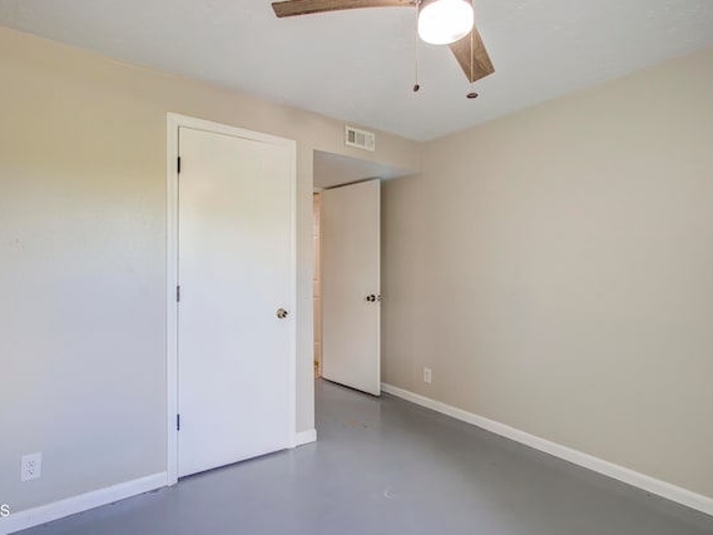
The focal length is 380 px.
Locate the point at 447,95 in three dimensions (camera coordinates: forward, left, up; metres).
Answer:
(2.50, -0.59, 1.11)

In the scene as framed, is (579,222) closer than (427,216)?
Yes

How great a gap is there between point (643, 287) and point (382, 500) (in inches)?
73.3

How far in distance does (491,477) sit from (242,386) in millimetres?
1611

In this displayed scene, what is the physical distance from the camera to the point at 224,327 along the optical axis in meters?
2.38

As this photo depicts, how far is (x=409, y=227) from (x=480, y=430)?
1818 millimetres

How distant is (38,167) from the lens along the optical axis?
1.82 metres

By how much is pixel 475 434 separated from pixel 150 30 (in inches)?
126

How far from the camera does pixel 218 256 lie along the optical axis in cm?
236

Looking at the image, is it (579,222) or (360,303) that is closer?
(579,222)

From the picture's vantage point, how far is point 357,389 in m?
3.84

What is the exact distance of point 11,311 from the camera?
1747mm

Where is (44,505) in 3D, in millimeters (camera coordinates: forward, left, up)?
(1807, 1507, -1149)

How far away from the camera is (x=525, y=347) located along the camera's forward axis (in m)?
2.76

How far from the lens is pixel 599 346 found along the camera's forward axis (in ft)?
7.83

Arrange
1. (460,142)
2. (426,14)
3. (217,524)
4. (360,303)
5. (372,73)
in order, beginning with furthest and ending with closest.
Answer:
(360,303) > (460,142) > (372,73) > (217,524) > (426,14)

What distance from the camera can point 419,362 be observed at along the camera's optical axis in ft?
11.7

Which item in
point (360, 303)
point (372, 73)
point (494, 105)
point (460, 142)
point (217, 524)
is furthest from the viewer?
point (360, 303)

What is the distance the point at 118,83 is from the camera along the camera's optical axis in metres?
2.03

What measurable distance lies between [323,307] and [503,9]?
10.4ft

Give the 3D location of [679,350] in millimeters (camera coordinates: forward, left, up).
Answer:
(2095, -1712, -439)

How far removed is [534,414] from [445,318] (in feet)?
3.17

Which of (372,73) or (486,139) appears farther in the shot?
(486,139)
